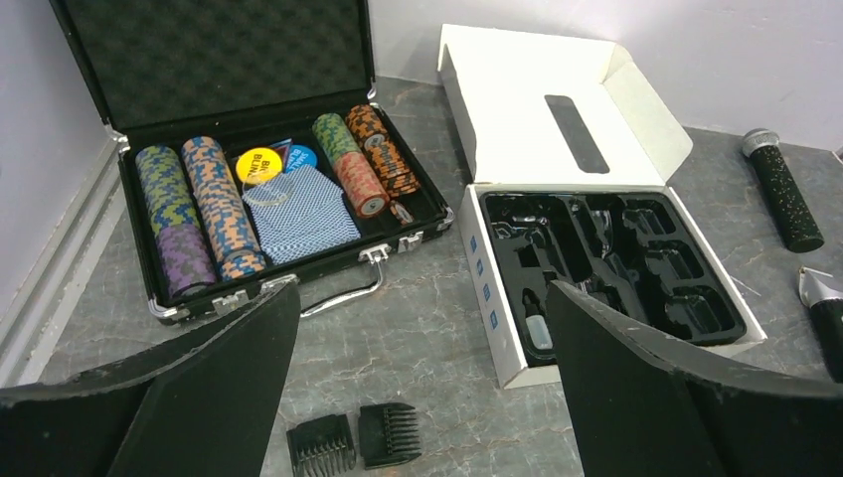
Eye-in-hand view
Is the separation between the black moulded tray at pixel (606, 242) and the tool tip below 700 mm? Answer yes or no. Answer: Yes
